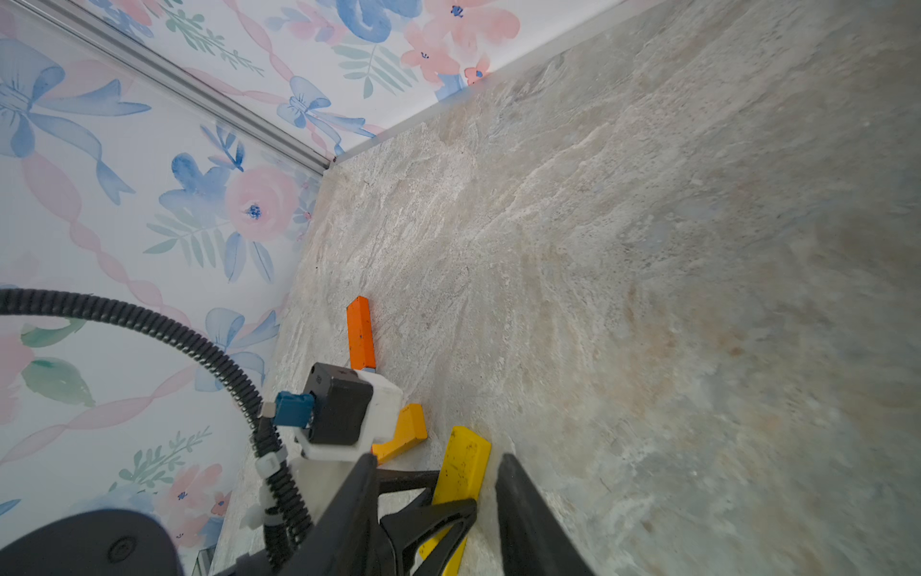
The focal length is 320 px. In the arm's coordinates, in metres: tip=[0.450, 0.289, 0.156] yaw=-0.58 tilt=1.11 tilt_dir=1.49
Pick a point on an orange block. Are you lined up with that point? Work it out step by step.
Orange block: at (356, 310)
Spot straight below the gripper: (606, 464)
Gap right in the picture ≈ -0.254 m
Gap up in the picture ≈ 0.150 m
Picture right, in the arm's axes = (cos(yaw), sin(yaw)) = (cos(-0.58), sin(-0.58)) = (0.836, -0.548)
Picture up, in the arm's axes = (-sin(yaw), cos(yaw)) = (0.548, 0.836)
Move = gap right * picture right + gap up * picture up = -0.254 * (0.836, -0.548) + 0.150 * (0.548, 0.836) = (-0.130, 0.265) m
New position = tip + move = (0.450, 0.289) + (-0.130, 0.265) = (0.320, 0.554) m
Distance to move = sqrt((-0.130)^2 + 0.265^2) = 0.295 m
Lined up (within 0.02 m)? 0.295 >= 0.02, so no
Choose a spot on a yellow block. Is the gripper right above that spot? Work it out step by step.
Yellow block: at (458, 485)
Spot straight below the gripper: (606, 464)
Gap right in the picture ≈ -0.099 m
Gap up in the picture ≈ -0.013 m
Picture right, in the arm's axes = (cos(yaw), sin(yaw)) = (cos(-0.58), sin(-0.58)) = (0.836, -0.548)
Picture up, in the arm's axes = (-sin(yaw), cos(yaw)) = (0.548, 0.836)
Move = gap right * picture right + gap up * picture up = -0.099 * (0.836, -0.548) + (-0.013) * (0.548, 0.836) = (-0.090, 0.043) m
New position = tip + move = (0.450, 0.289) + (-0.090, 0.043) = (0.360, 0.332) m
Distance to move = sqrt((-0.090)^2 + 0.043^2) = 0.100 m
Lined up (within 0.02 m)? 0.100 >= 0.02, so no
